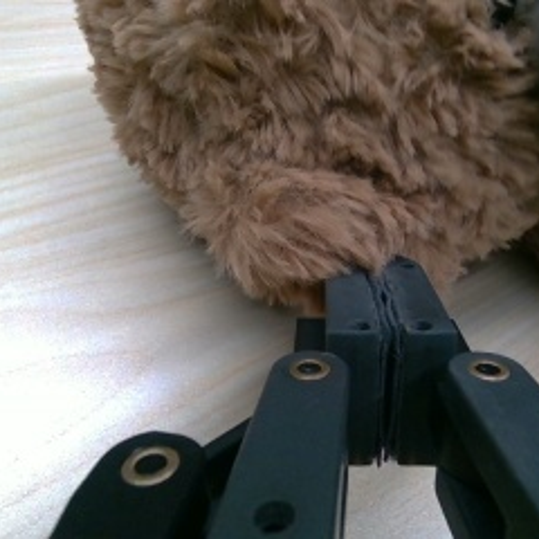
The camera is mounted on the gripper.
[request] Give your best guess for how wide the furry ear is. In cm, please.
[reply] 2.6 cm
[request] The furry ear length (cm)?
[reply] 4.8 cm
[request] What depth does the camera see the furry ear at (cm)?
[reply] 9.3 cm
